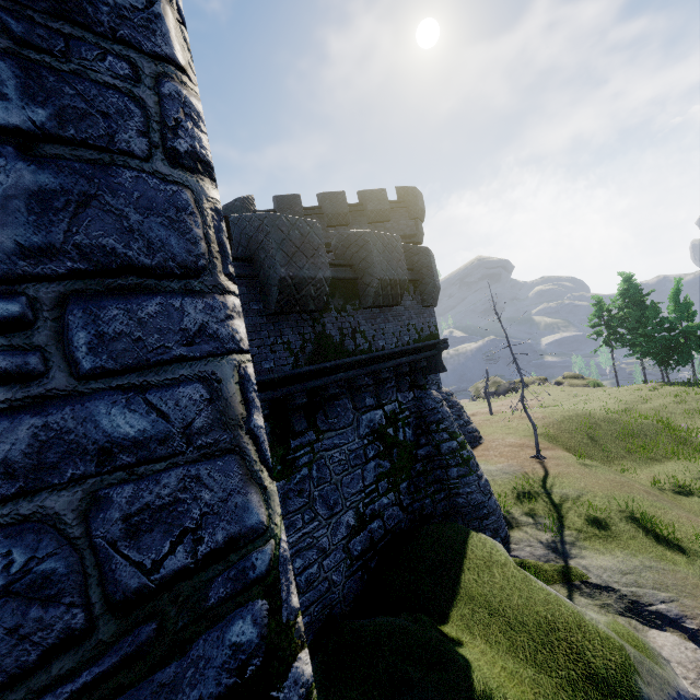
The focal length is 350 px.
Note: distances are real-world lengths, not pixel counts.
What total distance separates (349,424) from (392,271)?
13.6ft

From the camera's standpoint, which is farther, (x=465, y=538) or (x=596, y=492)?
(x=596, y=492)

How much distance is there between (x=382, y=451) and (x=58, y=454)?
366 inches

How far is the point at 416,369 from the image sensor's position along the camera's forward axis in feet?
36.9

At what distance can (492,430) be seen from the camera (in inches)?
887

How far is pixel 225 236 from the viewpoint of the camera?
5.25 ft

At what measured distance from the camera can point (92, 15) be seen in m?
1.28

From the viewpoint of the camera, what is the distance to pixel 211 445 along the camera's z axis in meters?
1.37

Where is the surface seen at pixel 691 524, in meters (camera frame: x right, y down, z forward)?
(10.37, 5.29, 10.62)

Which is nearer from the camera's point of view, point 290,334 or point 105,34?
point 105,34

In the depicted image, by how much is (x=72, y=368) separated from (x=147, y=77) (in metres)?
1.18

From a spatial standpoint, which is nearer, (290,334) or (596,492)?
(290,334)

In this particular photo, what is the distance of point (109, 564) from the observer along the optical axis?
110 centimetres

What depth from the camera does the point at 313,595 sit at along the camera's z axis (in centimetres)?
758

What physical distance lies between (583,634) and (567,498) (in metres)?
7.16

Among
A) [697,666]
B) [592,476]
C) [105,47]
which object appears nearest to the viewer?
[105,47]

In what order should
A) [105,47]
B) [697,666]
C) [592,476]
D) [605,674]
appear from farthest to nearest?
[592,476] → [697,666] → [605,674] → [105,47]

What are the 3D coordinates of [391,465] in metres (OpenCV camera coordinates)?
(1.17, 3.29, 9.98)

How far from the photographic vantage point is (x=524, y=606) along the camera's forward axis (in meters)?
7.19

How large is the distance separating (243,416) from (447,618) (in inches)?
323

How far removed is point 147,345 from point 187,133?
0.93m

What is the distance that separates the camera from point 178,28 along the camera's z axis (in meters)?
1.56

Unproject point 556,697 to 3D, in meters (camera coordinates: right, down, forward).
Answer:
(3.38, 5.70, 5.75)
